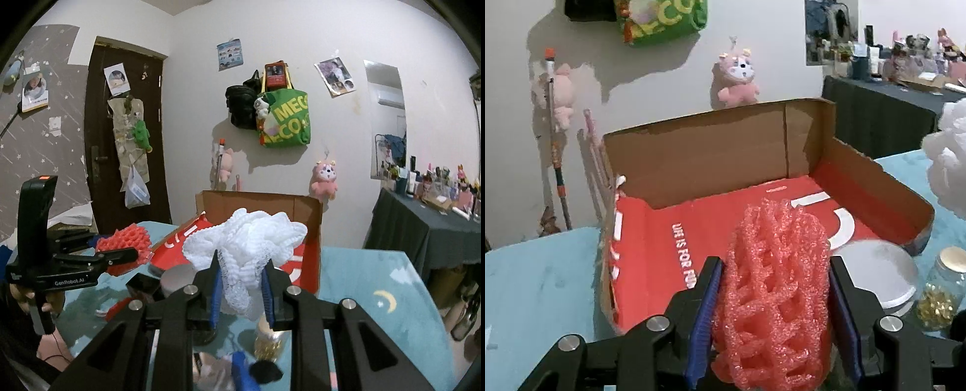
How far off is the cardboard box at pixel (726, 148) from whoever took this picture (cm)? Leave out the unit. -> 47.2
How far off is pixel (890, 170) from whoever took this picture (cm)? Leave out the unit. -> 52.0
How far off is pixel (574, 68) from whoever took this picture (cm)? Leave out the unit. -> 103.2
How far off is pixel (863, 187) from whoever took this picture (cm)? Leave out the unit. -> 41.7
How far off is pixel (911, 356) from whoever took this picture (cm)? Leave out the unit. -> 5.6
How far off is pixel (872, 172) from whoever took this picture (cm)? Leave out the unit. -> 38.5
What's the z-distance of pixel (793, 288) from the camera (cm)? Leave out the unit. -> 8.8
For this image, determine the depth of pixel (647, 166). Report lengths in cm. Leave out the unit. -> 45.0
